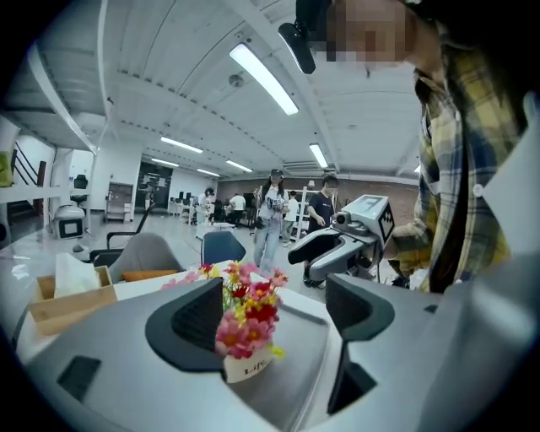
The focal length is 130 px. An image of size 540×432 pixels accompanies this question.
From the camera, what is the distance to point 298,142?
9.291 ft

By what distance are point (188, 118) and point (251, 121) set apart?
4.255ft

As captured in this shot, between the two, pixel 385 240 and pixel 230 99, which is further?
pixel 230 99

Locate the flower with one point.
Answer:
[251,325]

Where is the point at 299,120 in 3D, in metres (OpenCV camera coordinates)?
(0.511, -1.792, 2.023)

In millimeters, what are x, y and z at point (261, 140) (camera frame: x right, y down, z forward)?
(-281, -1884, 2889)

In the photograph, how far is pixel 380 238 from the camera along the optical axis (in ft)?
0.55

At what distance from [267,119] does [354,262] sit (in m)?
2.73

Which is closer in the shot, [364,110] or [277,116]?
[364,110]

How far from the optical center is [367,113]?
4.771ft

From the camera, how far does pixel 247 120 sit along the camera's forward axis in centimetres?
212.6

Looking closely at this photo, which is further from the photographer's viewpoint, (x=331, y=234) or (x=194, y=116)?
(x=194, y=116)

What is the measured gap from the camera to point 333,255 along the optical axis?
15.2 centimetres

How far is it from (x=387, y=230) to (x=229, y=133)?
3.35 m

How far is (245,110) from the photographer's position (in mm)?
1837

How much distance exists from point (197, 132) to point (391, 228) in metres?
3.65

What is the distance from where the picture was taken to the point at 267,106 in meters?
1.75

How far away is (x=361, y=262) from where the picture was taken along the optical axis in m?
0.17
